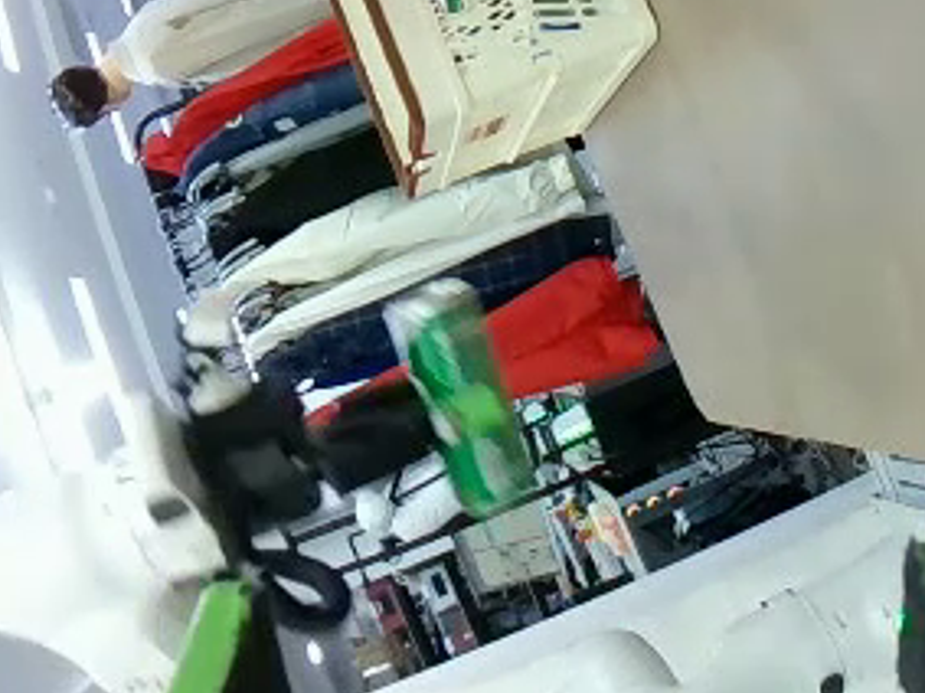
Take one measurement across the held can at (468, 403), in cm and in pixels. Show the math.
Actual span: about 13.6 cm
Endpoints: (423, 290), (509, 505)
Span in pixels = sqrt((509 - 423)^2 + (505 - 290)^2) = 232 px
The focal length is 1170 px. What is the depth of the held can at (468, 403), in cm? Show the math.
Depth = focal length * actual span / span in pixels = 1170 * 13.6 / 232 = 68.6 cm
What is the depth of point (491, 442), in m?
0.656
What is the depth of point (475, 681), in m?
2.130
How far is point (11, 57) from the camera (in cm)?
507.3
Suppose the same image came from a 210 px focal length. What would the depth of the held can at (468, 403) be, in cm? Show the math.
Depth = focal length * actual span / span in pixels = 210 * 13.6 / 232 = 12.3 cm
